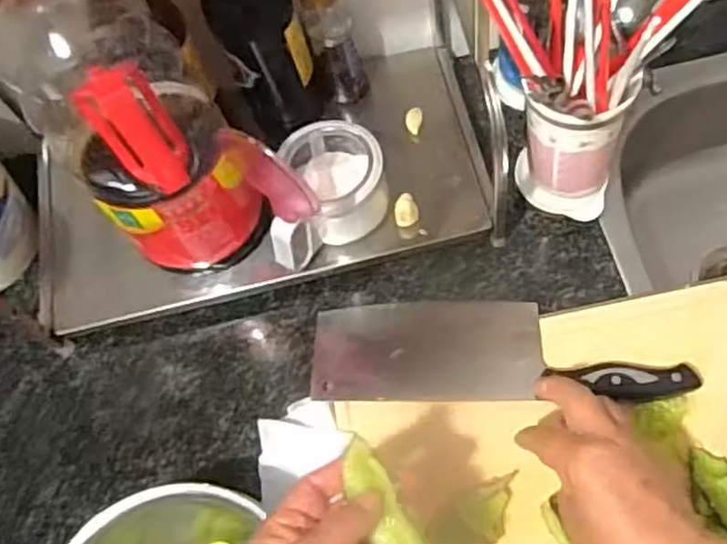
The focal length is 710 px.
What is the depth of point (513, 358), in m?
0.576
